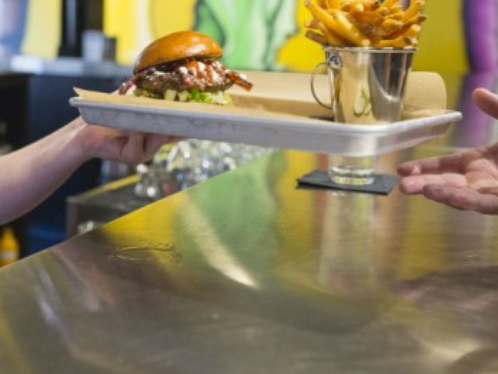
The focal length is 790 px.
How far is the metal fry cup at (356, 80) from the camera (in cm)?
107.9
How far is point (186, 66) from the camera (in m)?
1.437
